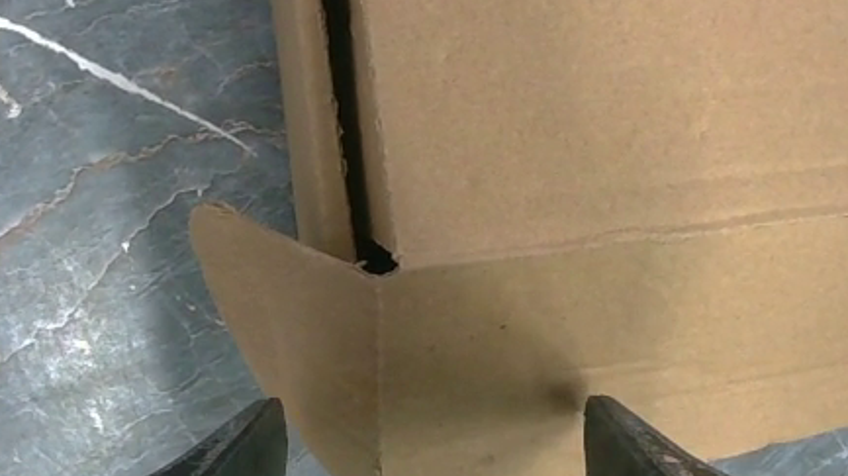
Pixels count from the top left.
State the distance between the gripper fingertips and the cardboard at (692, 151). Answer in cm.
6.9 cm
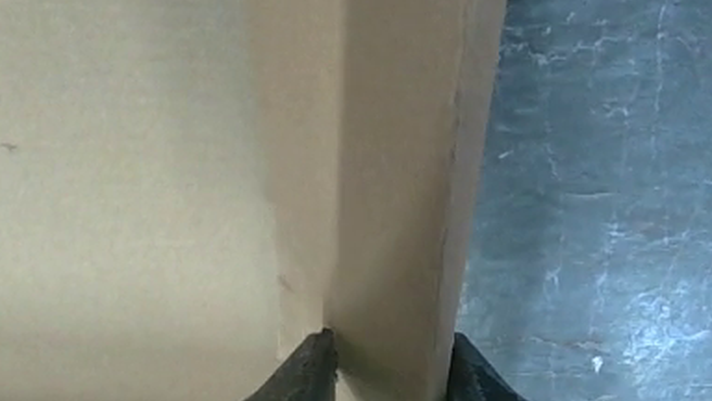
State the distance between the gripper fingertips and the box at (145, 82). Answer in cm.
7.4 cm
